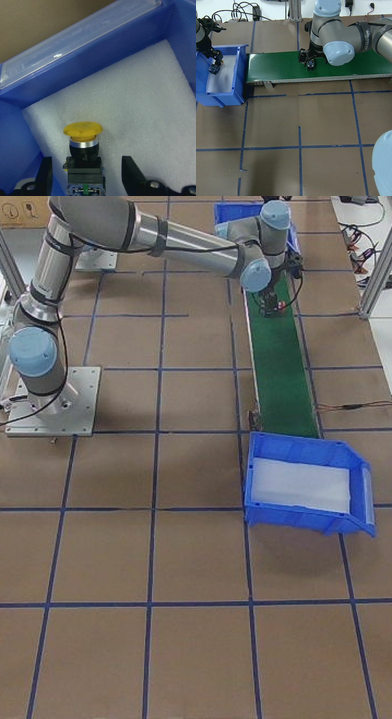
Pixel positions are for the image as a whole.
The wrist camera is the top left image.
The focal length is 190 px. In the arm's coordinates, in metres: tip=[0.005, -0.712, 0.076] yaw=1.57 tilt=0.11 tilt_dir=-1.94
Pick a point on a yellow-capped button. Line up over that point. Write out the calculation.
Yellow-capped button: at (82, 139)
Going straight down, the gripper lands at: (86, 157)
Error right in the image ~ -0.004 m
Error up in the image ~ 0.016 m
Image right, in the arm's axes = (cos(yaw), sin(yaw)) = (cos(1.57), sin(1.57)) = (0.001, 1.000)
Image up, in the arm's axes = (-sin(yaw), cos(yaw)) = (-1.000, 0.001)
Move = error right * image right + error up * image up = -0.004 * (0.001, 1.000) + 0.016 * (-1.000, 0.001) = (-0.016, -0.004) m
Goal = tip + move = (0.005, -0.712) + (-0.016, -0.004) = (-0.011, -0.716) m
Distance to move = sqrt((-0.016)**2 + (-0.004)**2) = 0.016 m
Already lined up (within 0.02 m)? 0.016 < 0.02, so yes
